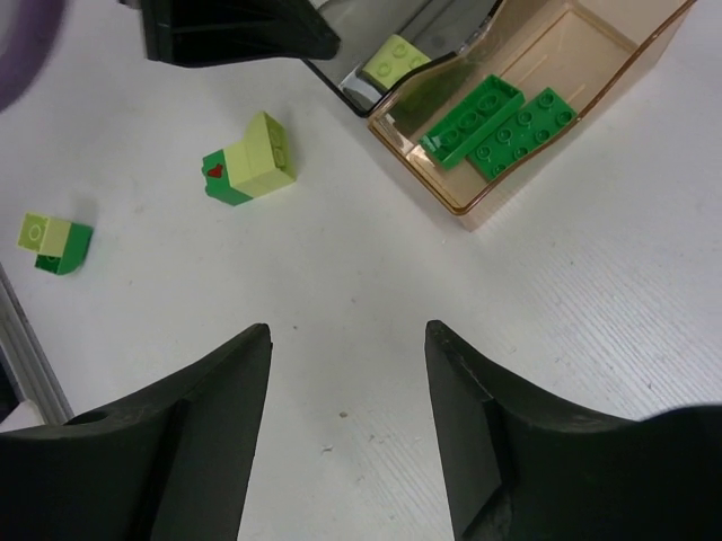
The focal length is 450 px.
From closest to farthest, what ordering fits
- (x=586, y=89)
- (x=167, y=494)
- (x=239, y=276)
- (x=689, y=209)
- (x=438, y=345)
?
(x=167, y=494), (x=438, y=345), (x=689, y=209), (x=586, y=89), (x=239, y=276)

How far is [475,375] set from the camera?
95mm

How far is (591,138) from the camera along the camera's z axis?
0.903ft

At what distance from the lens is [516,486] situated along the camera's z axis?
0.202ft

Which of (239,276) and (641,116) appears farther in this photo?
(239,276)

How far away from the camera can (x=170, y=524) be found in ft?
0.24

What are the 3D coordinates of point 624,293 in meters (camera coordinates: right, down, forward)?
(0.153, 0.012, 0.259)

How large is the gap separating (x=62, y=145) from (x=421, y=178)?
385 millimetres

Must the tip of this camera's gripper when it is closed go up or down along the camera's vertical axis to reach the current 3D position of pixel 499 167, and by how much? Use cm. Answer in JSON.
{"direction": "up", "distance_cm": 8.6}

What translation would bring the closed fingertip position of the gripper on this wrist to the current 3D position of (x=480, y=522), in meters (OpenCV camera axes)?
(0.027, 0.027, -0.067)

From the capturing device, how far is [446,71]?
10.44 inches

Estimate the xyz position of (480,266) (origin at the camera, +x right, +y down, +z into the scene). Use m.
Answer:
(0.075, -0.005, 0.288)

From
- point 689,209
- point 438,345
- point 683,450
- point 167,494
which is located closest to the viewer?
point 683,450

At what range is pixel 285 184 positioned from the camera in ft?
1.11

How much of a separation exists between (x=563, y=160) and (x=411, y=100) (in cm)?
10.3

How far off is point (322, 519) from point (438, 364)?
0.777ft

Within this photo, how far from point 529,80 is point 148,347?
352mm

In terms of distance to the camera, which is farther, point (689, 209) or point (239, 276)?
point (239, 276)

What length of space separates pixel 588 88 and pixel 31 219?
0.44 metres

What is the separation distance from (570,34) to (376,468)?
1.019ft

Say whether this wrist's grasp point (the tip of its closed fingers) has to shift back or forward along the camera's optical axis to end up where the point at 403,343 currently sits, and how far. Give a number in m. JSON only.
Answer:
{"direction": "forward", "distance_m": 0.150}

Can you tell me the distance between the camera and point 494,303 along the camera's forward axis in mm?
283

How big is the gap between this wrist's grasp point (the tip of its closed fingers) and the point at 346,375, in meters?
0.17

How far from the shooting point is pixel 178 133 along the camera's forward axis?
0.38 meters

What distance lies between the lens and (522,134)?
274 millimetres

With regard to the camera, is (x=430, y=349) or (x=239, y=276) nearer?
(x=430, y=349)

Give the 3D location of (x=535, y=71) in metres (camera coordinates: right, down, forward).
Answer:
(0.112, -0.132, 0.289)
